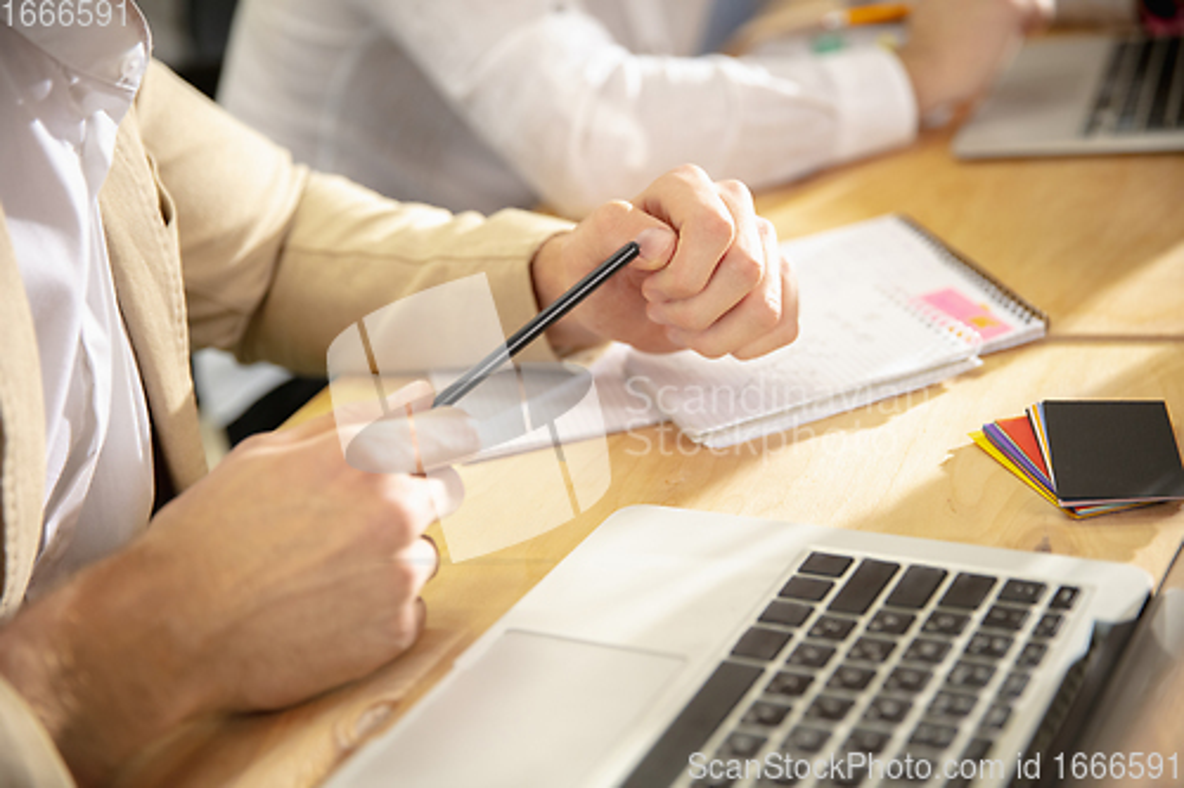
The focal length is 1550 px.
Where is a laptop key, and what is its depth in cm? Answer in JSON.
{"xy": [695, 725], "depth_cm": 57.0}
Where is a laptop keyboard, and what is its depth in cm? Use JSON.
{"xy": [867, 675], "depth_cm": 57.5}
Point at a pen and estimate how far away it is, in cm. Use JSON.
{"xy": [538, 325], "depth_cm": 72.3}
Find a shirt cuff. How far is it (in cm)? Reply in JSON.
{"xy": [870, 100], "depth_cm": 112.9}
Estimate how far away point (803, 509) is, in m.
0.686
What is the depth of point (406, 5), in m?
1.057
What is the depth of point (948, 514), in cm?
67.1
